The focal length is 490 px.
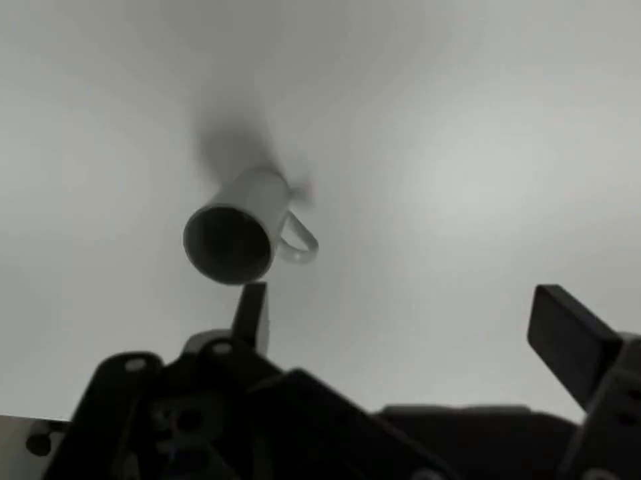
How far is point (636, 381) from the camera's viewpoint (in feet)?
0.318

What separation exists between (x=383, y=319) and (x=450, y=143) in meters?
0.235

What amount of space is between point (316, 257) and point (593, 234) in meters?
0.304

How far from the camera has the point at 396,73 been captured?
47.9 cm

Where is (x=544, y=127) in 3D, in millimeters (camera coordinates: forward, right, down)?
(488, 220, -111)

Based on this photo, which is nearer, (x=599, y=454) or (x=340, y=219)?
(x=599, y=454)

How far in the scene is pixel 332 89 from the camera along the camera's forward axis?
0.493 meters

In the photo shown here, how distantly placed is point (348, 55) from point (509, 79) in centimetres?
15.4

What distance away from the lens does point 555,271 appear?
559 mm

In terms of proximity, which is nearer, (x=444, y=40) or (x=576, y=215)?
(x=444, y=40)

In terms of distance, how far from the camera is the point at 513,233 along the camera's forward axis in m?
0.543

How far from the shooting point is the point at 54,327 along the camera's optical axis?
2.271 ft

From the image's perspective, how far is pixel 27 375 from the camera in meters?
0.747

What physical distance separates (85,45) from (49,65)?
0.164 feet

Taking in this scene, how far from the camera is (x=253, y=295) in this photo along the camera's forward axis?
14.6 centimetres

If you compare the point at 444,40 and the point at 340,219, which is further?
the point at 340,219

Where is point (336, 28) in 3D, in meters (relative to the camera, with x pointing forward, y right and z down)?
(0.467, 0.015, -0.202)

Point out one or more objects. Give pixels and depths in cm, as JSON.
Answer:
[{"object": "mug", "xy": [262, 193], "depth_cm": 47.6}]
